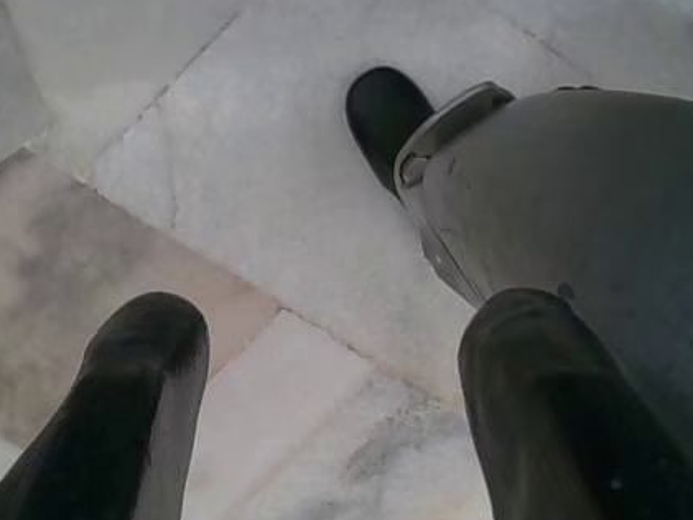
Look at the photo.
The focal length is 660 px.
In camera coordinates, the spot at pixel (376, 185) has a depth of 59.5 centimetres.
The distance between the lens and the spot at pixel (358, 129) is 56.7 centimetres.
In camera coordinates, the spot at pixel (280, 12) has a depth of 55.4 centimetres.
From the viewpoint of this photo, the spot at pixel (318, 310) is 61.8 centimetres away.
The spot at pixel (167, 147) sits 57.3 centimetres from the camera.
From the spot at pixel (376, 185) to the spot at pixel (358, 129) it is 5.4 centimetres.
